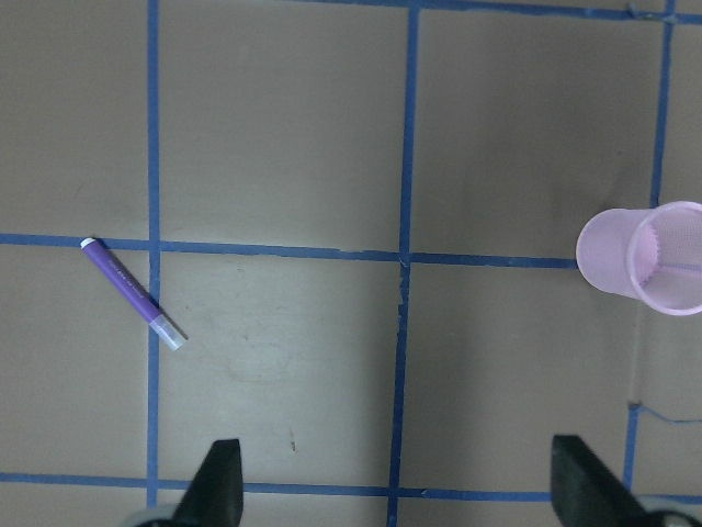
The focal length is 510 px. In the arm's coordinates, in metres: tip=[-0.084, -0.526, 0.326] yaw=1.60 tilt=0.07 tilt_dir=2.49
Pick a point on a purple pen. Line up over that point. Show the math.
Purple pen: pixel (108, 264)
Going straight down, the gripper lands at: (354, 304)
Error right in the image ≈ -0.232 m
Error up in the image ≈ 0.045 m
Image right, in the arm's axes = (cos(yaw), sin(yaw)) = (cos(1.60), sin(1.60)) = (-0.029, 1.000)
Image up, in the arm's axes = (-sin(yaw), cos(yaw)) = (-1.000, -0.029)
Move = error right * image right + error up * image up = -0.232 * (-0.029, 1.000) + 0.045 * (-1.000, -0.029) = (-0.038, -0.233) m
Goal = tip + move = (-0.084, -0.526) + (-0.038, -0.233) = (-0.122, -0.759) m
Distance to move = sqrt((-0.038)^2 + (-0.233)^2) = 0.236 m
Already lined up (within 0.02 m)? 0.236 >= 0.02, so no
